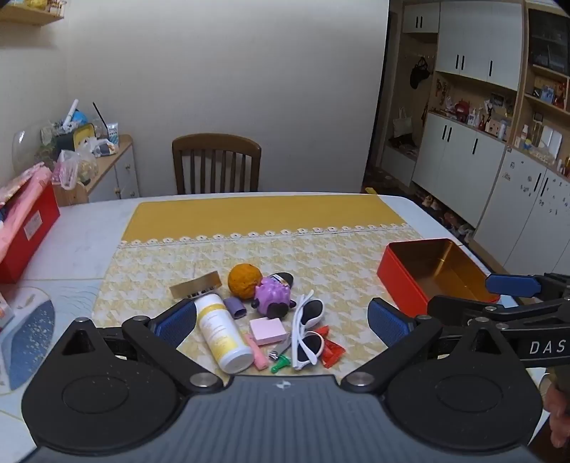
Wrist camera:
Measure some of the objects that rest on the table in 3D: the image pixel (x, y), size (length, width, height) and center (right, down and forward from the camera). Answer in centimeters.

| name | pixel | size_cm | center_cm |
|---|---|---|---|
| white sunglasses | [307, 347] | [11.2, 4.1, 3.0] | [3.0, 13.6, 34.2] |
| red plastic wrapper | [332, 352] | [2.8, 2.6, 2.2] | [6.0, 16.2, 31.5] |
| purple toy | [272, 300] | [5.1, 4.8, 4.6] | [-1.6, 10.1, 37.2] |
| orange fruit | [243, 279] | [4.5, 3.8, 5.2] | [-6.0, 8.1, 39.0] |

